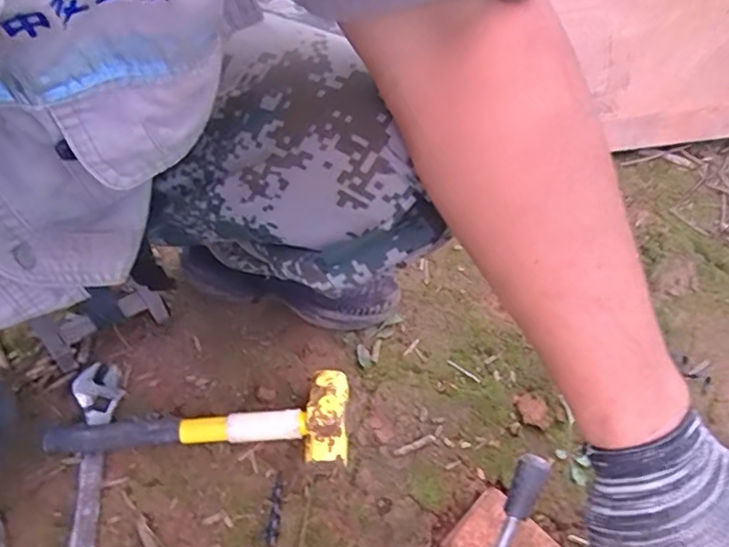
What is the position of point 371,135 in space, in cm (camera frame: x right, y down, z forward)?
(0.4, -7.9, 33.3)

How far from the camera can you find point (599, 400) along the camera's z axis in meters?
0.258

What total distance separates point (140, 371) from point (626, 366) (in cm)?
62.2

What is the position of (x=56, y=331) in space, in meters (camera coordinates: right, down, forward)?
(-0.372, 0.071, 0.727)

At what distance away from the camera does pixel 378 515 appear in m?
0.597

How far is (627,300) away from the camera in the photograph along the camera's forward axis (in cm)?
26.2

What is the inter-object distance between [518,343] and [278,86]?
47.4cm

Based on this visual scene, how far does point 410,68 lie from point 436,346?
47.9cm

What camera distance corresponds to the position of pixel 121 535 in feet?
2.014

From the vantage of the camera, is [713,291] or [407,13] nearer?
[407,13]

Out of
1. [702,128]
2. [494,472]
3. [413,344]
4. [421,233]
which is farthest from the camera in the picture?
[702,128]

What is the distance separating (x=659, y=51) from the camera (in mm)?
820

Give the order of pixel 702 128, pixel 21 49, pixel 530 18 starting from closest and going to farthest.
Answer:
pixel 21 49 → pixel 530 18 → pixel 702 128

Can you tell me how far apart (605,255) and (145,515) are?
568mm

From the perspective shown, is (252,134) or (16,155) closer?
(16,155)

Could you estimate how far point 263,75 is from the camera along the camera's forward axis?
369 mm

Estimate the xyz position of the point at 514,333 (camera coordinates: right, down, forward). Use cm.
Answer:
(19.3, 7.7, 71.8)

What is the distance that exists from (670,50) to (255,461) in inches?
31.69

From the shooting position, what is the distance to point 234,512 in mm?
628

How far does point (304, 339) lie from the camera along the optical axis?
732 millimetres

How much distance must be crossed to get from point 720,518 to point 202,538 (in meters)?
0.524

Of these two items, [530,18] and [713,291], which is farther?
[713,291]

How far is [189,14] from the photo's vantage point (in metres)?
0.215
